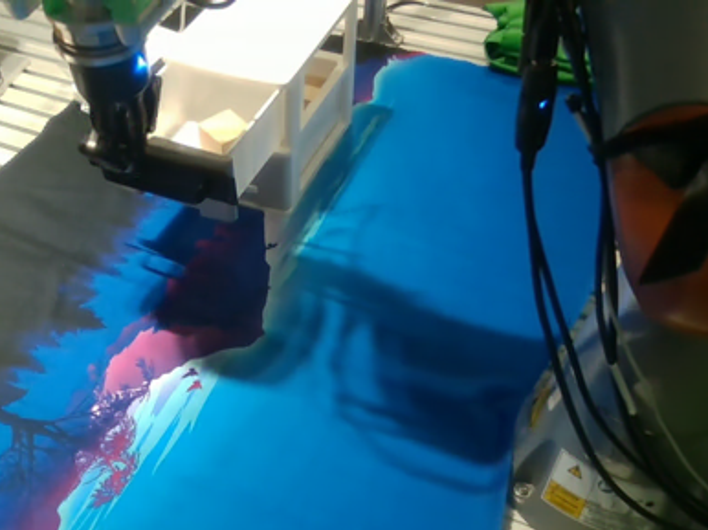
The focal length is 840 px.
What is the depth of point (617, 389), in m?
0.663
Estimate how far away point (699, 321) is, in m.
0.502
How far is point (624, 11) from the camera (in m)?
0.474
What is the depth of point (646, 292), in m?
0.518
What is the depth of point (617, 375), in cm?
66.5
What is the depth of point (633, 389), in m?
0.656
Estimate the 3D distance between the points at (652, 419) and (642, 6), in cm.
32.1
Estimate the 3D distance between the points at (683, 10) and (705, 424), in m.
0.327
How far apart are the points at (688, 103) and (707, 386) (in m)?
0.263
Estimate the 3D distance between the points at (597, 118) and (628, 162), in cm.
4.1
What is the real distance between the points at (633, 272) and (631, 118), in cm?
9.3
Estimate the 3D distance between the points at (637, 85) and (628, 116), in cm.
1.8
